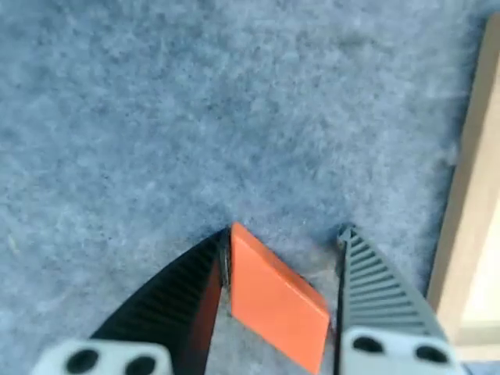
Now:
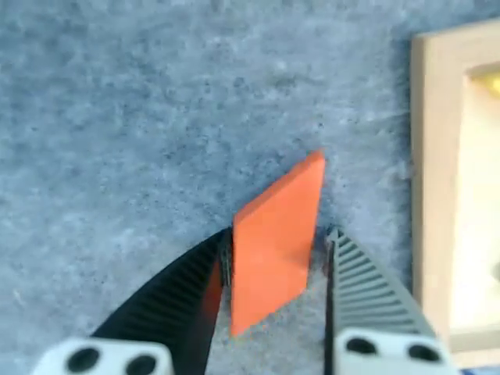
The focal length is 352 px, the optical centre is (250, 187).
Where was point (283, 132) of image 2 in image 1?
[336, 98]
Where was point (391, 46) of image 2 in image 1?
[466, 21]
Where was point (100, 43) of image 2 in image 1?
out of view
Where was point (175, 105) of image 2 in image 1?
[227, 53]
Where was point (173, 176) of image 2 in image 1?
[209, 131]
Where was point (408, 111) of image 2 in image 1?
[468, 94]
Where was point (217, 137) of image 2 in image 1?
[265, 94]
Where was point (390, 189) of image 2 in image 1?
[431, 174]
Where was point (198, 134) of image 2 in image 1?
[245, 88]
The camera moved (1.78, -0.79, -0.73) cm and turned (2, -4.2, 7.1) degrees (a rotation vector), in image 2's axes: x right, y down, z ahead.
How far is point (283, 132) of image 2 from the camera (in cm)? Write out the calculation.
In image 1: (336, 98)
Lens distortion: small
Without the rotation = (336, 98) rotated by (-2, 4.2, -7.1) degrees = (352, 98)
Parallax in x = 352 - 283 = 69 px
Pixels from centre = 352 - 250 = 102 px
Depth = (focal length * move right - pixels from centre * move ahead) / parallax = (352 * 1.78 - 102 * (-0.73)) / 69 = (626.56 - (-74.46)) / 69 = 701.02 / 69 = 10.2 cm
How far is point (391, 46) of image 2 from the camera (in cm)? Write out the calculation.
In image 1: (466, 21)
Lens distortion: small
Without the rotation = (466, 21) rotated by (-2, 4.2, -7.1) degrees = (476, 1)
Parallax in x = 476 - 391 = 85 px
Pixels from centre = 476 - 250 = 226 px
Depth = (focal length * move right - pixels from centre * move ahead) / parallax = (352 * 1.78 - 226 * (-0.73)) / 85 = (626.56 - (-164.98)) / 85 = 791.54 / 85 = 9.3 cm
